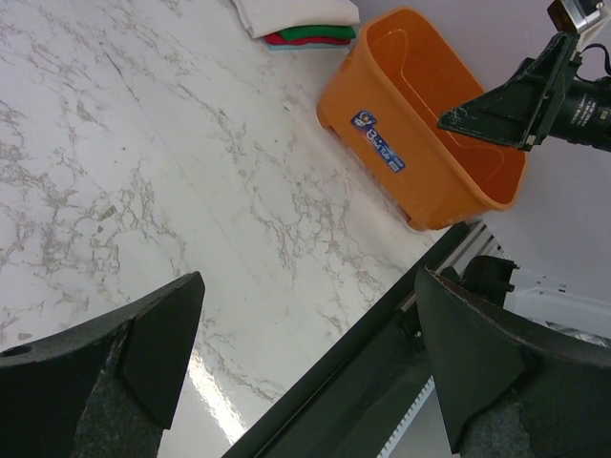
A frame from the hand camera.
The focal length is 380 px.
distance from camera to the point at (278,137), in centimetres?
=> I'd estimate 62.1 centimetres.
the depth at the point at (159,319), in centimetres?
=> Approximately 10.7 centimetres.
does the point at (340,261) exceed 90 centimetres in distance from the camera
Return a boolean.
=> false
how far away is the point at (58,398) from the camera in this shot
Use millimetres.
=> 65 millimetres or so.
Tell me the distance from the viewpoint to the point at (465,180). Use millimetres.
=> That's 577 millimetres.
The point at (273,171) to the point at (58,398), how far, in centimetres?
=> Best guess: 53.8 centimetres.
